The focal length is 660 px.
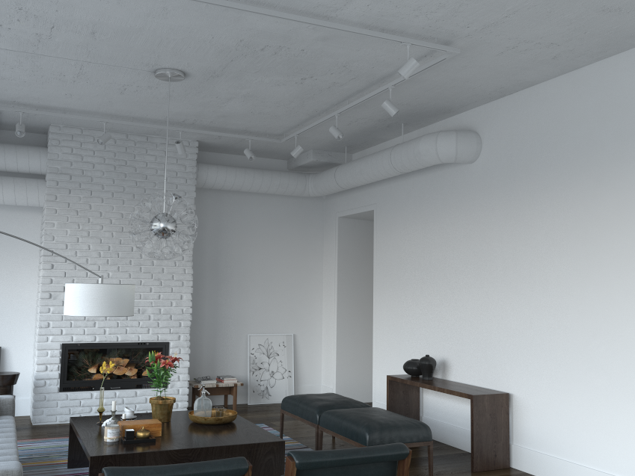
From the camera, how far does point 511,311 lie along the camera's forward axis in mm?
5771

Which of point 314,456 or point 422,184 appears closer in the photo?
point 314,456

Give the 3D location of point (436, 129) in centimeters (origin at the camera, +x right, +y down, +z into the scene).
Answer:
(124, -113, 690)

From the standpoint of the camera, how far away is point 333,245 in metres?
8.93

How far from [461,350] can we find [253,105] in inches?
121

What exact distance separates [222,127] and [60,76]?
6.68 ft

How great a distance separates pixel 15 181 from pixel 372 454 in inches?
217

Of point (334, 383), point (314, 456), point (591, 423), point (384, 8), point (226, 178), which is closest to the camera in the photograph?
point (314, 456)

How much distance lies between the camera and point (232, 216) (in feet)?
28.3

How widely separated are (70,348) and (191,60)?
366 cm

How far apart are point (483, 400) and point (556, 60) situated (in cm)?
278

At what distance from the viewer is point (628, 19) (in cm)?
428

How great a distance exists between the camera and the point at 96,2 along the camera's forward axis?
13.5ft

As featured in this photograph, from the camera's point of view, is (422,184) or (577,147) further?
(422,184)

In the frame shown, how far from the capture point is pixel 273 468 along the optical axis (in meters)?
4.62

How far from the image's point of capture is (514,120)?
230 inches

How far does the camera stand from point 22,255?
7.52 metres

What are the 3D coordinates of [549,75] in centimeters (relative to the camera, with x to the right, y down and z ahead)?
(188, -132, 537)

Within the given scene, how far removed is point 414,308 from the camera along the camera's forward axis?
711 centimetres

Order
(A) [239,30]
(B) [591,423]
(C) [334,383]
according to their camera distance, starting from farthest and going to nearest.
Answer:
(C) [334,383] → (B) [591,423] → (A) [239,30]

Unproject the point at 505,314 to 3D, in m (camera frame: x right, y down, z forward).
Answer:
(1.64, 0.66, 5.83)

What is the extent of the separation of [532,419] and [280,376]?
12.8 feet

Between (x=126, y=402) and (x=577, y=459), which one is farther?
(x=126, y=402)
